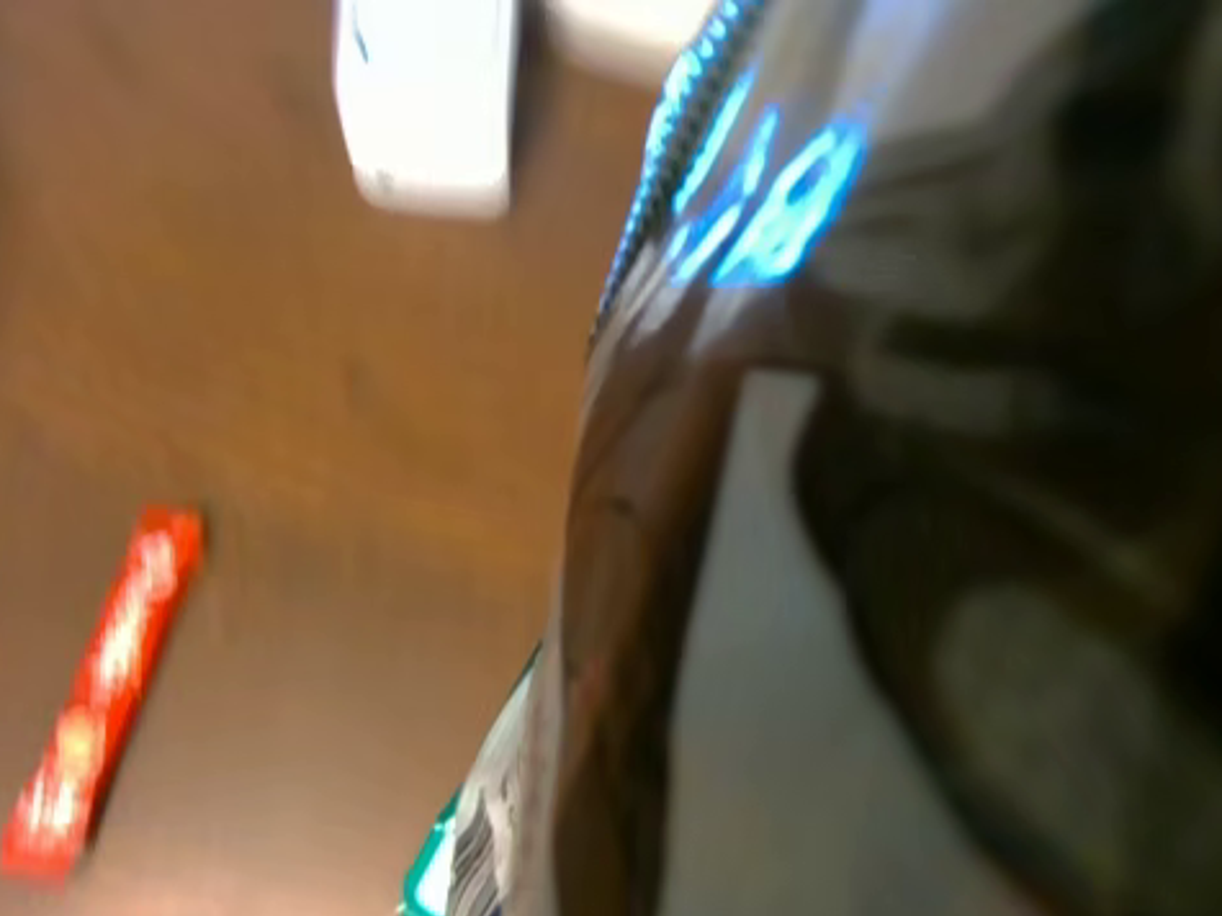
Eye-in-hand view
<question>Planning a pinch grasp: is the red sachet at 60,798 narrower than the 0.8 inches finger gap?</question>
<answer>no</answer>
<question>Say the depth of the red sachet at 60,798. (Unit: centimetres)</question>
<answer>37.5 centimetres</answer>
